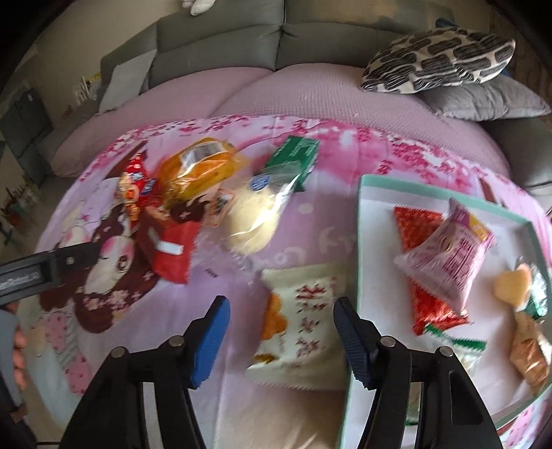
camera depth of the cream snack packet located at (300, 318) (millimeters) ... 131
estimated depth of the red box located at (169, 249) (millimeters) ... 152
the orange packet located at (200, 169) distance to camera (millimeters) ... 206
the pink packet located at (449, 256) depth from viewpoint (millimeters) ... 110
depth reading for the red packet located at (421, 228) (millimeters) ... 165
